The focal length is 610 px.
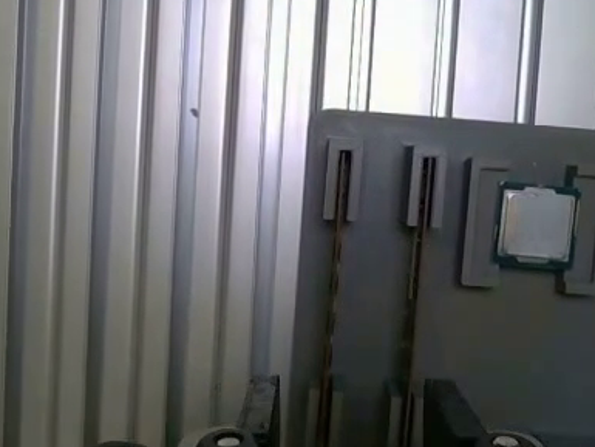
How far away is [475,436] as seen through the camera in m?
0.12

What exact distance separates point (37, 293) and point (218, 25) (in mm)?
152

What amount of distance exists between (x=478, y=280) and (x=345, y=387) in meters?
0.08

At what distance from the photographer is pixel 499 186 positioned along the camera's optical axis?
266 mm

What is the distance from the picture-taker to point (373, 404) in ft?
0.94

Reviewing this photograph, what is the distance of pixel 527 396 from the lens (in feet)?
0.93

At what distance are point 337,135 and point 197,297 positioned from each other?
10.0 cm

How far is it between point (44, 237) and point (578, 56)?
26.2cm

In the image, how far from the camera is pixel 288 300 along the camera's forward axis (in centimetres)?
28.7

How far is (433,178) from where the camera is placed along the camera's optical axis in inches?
10.49

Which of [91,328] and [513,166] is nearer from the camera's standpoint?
[513,166]

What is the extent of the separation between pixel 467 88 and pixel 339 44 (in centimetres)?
6.2

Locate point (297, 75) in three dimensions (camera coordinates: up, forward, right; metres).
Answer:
(0.068, 0.280, 0.000)

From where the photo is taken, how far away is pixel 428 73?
27.8 centimetres

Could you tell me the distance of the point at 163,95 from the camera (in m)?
0.28

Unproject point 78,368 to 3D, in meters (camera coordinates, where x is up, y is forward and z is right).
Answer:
(-0.069, 0.294, -0.104)

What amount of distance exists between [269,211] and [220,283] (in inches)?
1.63

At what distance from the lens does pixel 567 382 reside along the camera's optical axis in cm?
28.1

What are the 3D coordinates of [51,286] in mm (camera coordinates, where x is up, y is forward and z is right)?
(-30, 291, -116)
